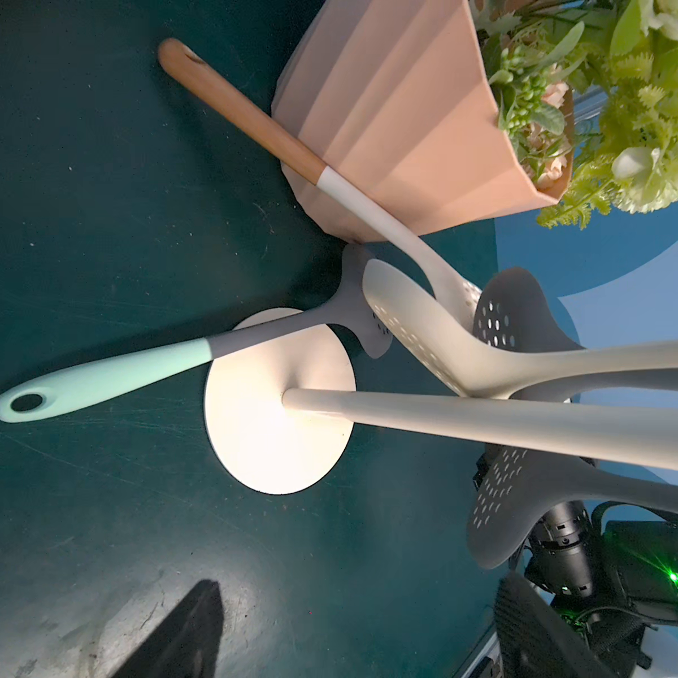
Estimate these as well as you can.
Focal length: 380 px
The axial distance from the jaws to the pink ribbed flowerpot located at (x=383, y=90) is 0.199 m.
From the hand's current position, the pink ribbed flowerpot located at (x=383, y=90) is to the right.
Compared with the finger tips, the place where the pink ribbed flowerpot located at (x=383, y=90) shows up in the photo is higher.
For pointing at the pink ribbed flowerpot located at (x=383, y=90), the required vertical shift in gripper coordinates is up.
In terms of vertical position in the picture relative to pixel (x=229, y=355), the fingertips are further down.
